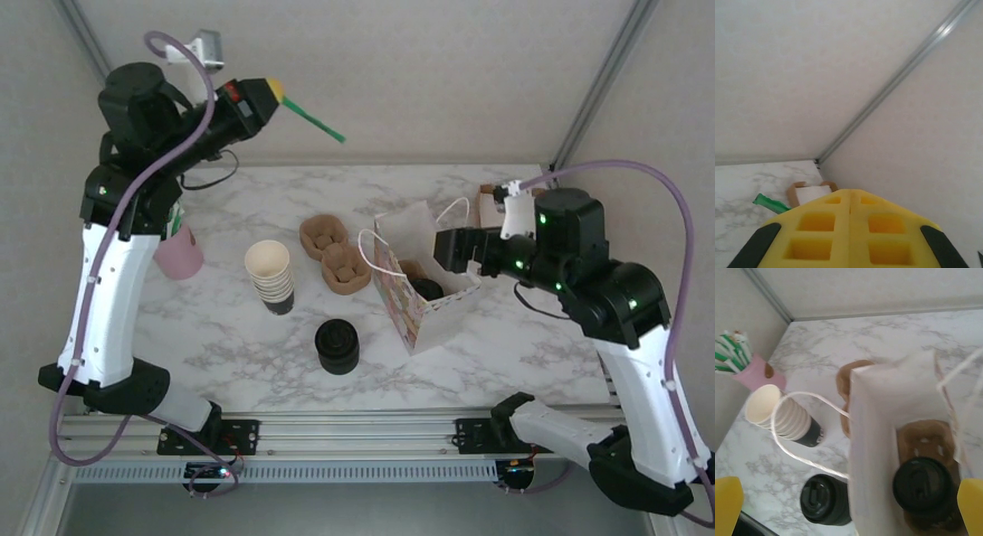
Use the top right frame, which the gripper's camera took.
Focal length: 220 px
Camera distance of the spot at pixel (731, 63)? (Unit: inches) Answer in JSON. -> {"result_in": 18.4}
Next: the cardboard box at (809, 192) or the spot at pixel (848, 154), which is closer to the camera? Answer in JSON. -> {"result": "cardboard box at (809, 192)"}
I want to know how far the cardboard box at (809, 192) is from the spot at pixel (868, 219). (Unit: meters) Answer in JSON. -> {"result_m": 0.797}
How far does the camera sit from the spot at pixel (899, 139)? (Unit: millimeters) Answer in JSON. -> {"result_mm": 849}
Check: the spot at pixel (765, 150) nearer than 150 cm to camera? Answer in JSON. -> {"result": true}
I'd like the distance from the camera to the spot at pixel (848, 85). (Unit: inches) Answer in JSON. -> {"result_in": 29.3}
